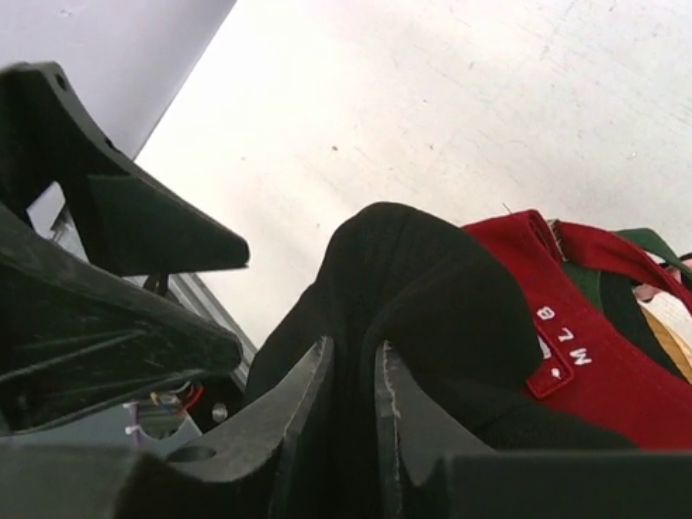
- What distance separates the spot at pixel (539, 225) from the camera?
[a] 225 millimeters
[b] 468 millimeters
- a
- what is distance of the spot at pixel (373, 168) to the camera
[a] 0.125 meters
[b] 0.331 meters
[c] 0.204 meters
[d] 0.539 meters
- d
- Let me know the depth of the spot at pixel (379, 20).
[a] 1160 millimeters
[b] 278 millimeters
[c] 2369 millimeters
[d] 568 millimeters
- d
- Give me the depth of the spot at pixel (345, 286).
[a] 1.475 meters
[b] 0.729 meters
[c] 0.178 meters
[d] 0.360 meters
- c
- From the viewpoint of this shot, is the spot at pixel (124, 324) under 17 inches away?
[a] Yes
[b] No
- a
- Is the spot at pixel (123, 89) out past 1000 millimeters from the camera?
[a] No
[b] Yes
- a
